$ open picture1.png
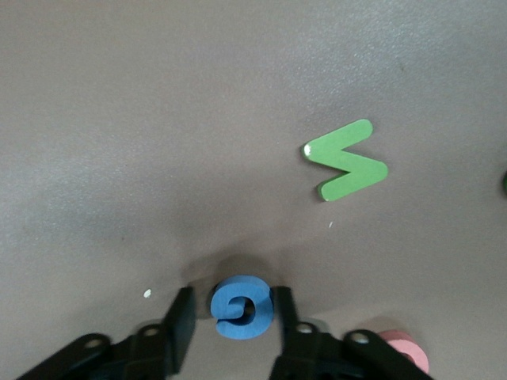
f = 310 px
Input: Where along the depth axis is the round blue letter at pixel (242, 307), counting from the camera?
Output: 15.2 cm.
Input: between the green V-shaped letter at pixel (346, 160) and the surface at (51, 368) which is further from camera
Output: The green V-shaped letter at pixel (346, 160).
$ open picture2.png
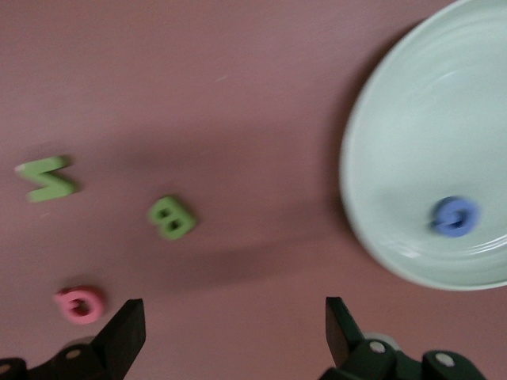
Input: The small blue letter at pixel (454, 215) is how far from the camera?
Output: 22.6 cm.
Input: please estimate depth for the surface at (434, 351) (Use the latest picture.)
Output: 10.0 cm.
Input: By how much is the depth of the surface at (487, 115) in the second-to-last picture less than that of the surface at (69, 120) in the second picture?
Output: 7.4 cm.
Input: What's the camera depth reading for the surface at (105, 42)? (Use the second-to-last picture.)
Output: 13.7 cm.
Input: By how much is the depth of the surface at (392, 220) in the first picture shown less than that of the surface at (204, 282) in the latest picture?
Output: 10.3 cm.
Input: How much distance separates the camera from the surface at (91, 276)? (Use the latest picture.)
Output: 25.2 cm.
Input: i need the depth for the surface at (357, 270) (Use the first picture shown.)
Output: 15.5 cm.
